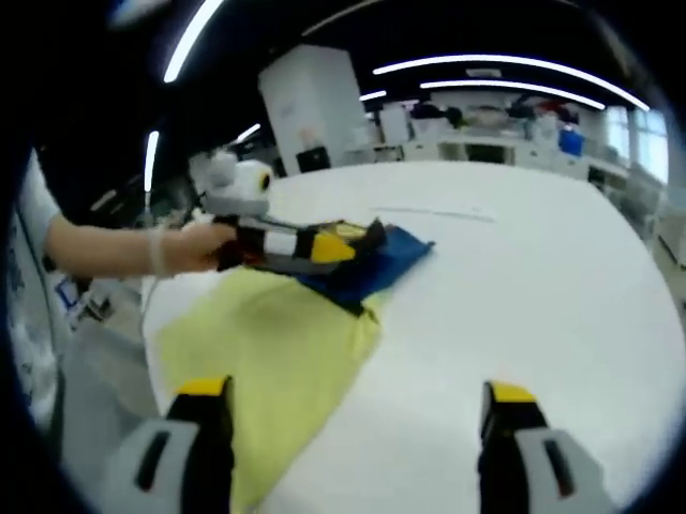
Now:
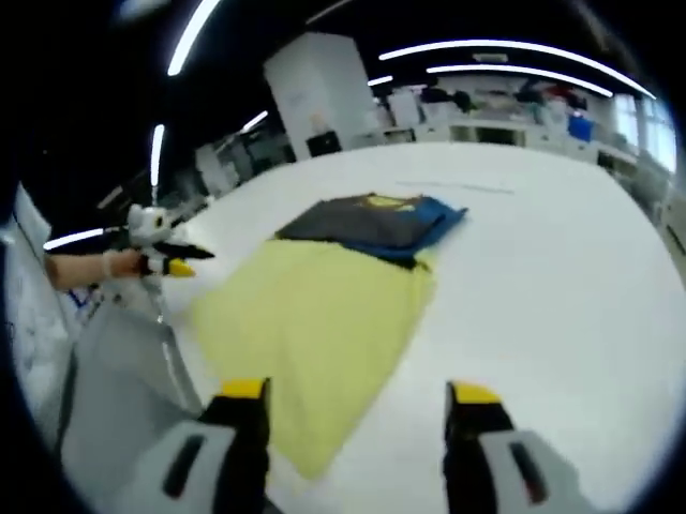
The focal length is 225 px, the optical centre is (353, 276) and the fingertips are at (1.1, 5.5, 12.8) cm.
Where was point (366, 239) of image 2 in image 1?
[321, 277]
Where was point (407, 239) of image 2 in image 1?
[359, 281]
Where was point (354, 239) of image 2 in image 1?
[310, 276]
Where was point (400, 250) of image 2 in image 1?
[350, 293]
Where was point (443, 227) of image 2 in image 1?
[401, 266]
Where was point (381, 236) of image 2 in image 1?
[335, 275]
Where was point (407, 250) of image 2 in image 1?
[357, 294]
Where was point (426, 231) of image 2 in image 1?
[380, 272]
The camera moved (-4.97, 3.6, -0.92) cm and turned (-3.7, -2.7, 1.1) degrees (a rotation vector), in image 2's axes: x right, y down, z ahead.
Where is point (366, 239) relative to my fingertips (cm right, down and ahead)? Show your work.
In image 1: (321, 277)
Lens distortion: small
Without the rotation = (321, 277) rotated by (3.7, 2.7, -1.1) degrees = (332, 263)
Shift in x = 332 − 366 = -34 px
Pixels from centre = 332 − 353 = -21 px
Depth = (focal length × move right − pixels from centre × move ahead) / shift = (225 × (-4.97) − (-21) × (-0.92)) / (-34) = (-1118.25 − 19.32) / (-34) = -1137.57 / (-34) = 33.5 cm
Right of the camera = (x − centre x) × depth / focal length = (366 − 353) × 33.5 / 225 = 1.9 cm
Down from the camera = (y − centre y) × depth / focal length = (239 − 276) × 33.5 / 225 = -5.5 cm
From the fingertips = (right, down, depth) − fingertips = (1.9, -5.5, 33.5) − (1.1, 5.5, 12.8) = (0.8, -11.0, 20.7) cm
Between the fingers? no
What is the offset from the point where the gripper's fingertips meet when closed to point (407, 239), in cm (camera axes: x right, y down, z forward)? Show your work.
In image 1: (359, 281)
Lens distortion: small
Without the rotation = (359, 281) rotated by (3.7, 2.7, -1.1) degrees = (370, 266)
Shift in x = 370 − 407 = -37 px
Pixels from centre = 370 − 353 = 17 px
Depth = (focal length × move right − pixels from centre × move ahead) / shift = (225 × (-4.97) − 17 × (-0.92)) / (-37) = (-1118.25 − (-15.64)) / (-37) = -1102.61 / (-37) = 29.8 cm
Right of the camera ≈ 7.4 cm
Down from the camera ≈ -5.0 cm
From the fingertips = (right, down, depth) − fingertips = (7.4, -5.0, 29.8) − (1.1, 5.5, 12.8) = (6.3, -10.5, 17.0) cm
Between the fingers? no
